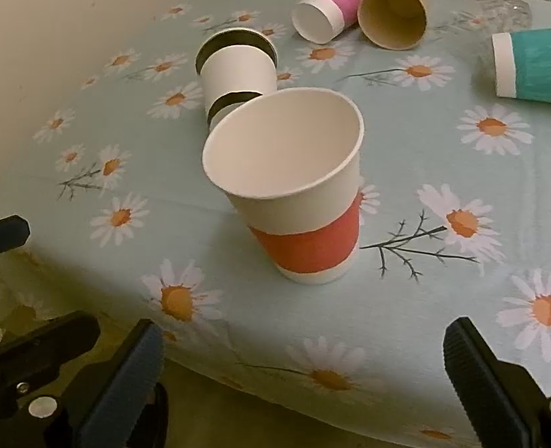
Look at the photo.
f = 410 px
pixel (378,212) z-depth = 10.0 inches
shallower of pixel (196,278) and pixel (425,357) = pixel (425,357)
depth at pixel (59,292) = 13.8 inches
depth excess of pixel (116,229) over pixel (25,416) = 9.4 inches
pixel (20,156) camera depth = 17.3 inches
